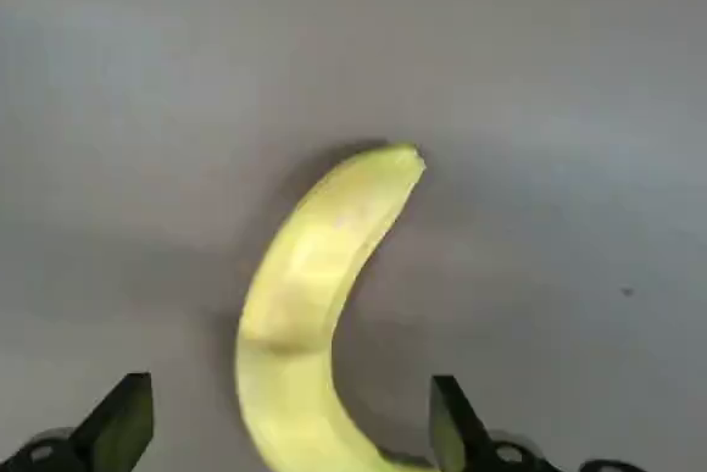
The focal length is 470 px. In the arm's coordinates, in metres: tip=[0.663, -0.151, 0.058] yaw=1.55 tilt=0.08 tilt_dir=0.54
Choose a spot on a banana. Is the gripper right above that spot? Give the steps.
Banana: pixel (291, 344)
Going straight down, the gripper lands at: (296, 336)
Offset right in the picture ≈ -0.002 m
Offset up in the picture ≈ -0.003 m
Picture right, in the arm's axes = (cos(yaw), sin(yaw)) = (cos(1.55), sin(1.55)) = (0.021, 1.000)
Picture up, in the arm's axes = (-sin(yaw), cos(yaw)) = (-1.000, 0.021)
Move = offset right × picture right + offset up × picture up = -0.002 × (0.021, 1.000) + (-0.003) × (-1.000, 0.021) = (0.003, -0.002) m
Target = tip + move = (0.663, -0.151) + (0.003, -0.002) = (0.666, -0.153) m
Distance to move = √(0.003² + (-0.002)²) = 0.004 m
Lined up (within 0.02 m)? 0.004 < 0.02, so yes
